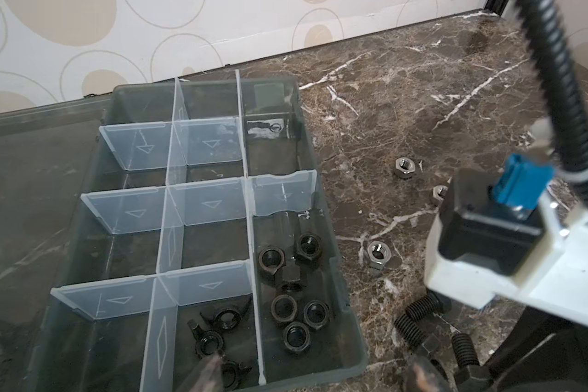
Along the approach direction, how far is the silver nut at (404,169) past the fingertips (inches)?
10.6 in.
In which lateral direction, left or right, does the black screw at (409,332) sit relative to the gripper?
Right.
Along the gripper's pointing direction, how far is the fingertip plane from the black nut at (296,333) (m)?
0.107 m.
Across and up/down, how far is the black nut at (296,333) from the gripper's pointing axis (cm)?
Left by 1.3 cm, then down by 10.7 cm.
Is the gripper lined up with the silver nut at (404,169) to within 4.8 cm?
No.
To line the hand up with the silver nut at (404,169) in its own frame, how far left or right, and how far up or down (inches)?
Right by 4.1 in, then down by 1.7 in.
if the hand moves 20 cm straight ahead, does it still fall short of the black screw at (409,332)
No.
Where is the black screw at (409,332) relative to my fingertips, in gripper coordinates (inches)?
Right by 3.0 in, then down by 4.2 in, then forward by 4.3 in.
